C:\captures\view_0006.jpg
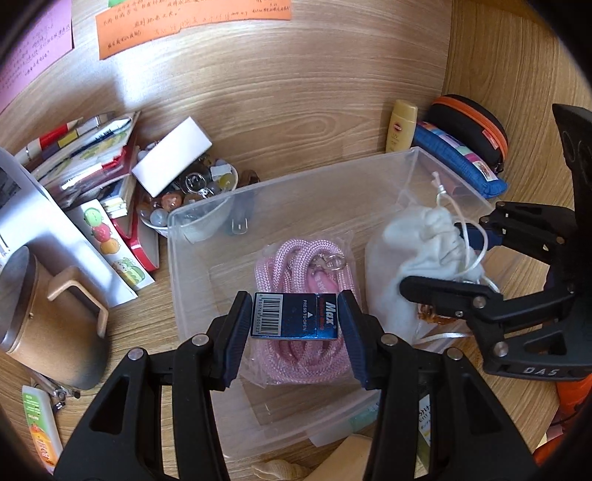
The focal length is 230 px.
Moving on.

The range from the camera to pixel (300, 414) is 11.5 centimeters.
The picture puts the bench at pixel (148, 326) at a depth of 14.9 centimeters.
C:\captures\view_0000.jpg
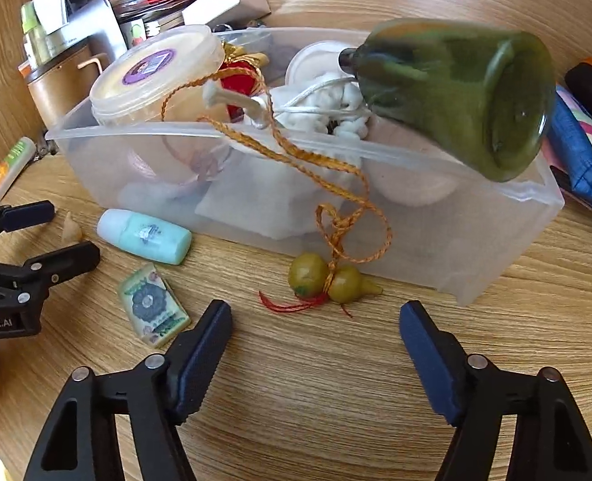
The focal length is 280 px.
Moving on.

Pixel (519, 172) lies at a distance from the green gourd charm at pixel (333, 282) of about 7.8 centimeters.
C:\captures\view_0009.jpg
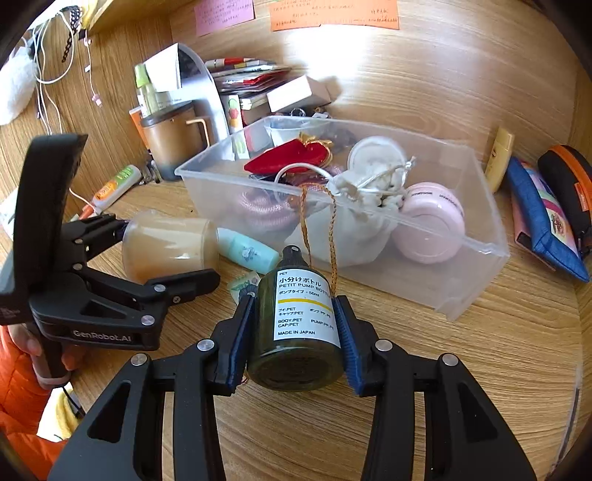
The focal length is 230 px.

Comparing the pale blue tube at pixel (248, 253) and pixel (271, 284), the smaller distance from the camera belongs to pixel (271, 284).
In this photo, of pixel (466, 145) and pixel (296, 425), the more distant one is pixel (466, 145).
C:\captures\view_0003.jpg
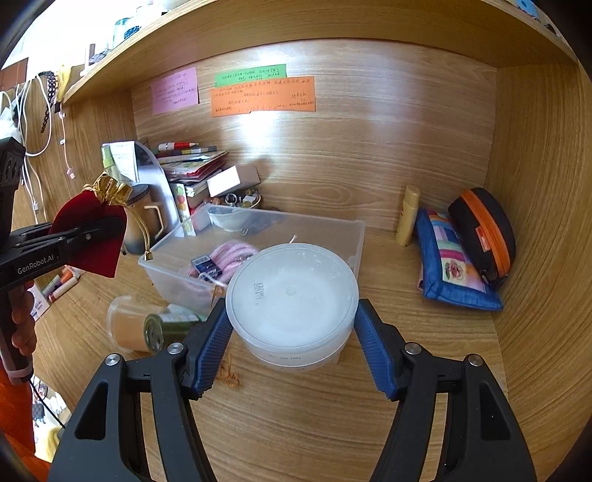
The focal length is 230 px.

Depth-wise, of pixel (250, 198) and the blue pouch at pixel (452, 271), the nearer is the blue pouch at pixel (452, 271).
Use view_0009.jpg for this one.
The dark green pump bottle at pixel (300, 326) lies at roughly 8.4 centimeters from the camera.
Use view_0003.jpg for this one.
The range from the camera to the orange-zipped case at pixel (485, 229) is 19.1 centimeters.
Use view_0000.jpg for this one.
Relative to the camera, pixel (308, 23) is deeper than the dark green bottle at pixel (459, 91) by 18.6 centimeters.
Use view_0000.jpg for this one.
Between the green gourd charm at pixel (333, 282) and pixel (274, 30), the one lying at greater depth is pixel (274, 30).
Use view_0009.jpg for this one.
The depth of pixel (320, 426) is 9.5 centimeters.
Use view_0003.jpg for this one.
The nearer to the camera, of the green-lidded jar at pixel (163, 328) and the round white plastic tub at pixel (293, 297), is the round white plastic tub.
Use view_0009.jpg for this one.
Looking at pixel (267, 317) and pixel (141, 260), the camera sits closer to pixel (267, 317).
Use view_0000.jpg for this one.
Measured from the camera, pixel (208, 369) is 8.3 centimeters away.
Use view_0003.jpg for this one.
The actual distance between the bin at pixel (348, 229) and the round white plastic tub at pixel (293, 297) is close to 18.8 centimeters.
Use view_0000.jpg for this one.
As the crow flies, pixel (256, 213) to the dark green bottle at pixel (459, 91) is 8.2 centimeters.
